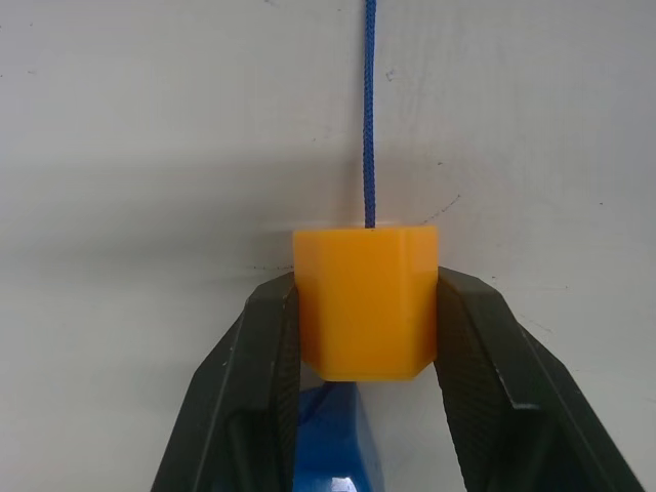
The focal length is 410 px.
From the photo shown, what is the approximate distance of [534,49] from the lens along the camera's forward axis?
9.9 centimetres

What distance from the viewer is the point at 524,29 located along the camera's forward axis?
0.324ft

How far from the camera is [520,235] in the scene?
4.14 inches

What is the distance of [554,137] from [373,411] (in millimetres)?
84

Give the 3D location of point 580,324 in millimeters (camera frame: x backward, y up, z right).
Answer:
(-107, -21, 68)

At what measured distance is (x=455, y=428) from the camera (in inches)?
3.11

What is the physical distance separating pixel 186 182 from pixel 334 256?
0.172 ft

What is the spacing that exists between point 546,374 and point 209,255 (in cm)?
8.5

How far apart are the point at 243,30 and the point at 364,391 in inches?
3.91

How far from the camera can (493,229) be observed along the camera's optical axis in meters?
0.10

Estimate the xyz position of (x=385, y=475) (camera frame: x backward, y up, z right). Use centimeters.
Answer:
(-10.6, -6.0, 1.5)

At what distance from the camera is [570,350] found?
0.11 metres

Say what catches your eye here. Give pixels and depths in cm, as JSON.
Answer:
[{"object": "small orange-yellow plastic cube", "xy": [365, 298], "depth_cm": 8.0}]

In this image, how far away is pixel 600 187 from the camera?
0.336 ft

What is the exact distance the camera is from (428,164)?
4.08 inches
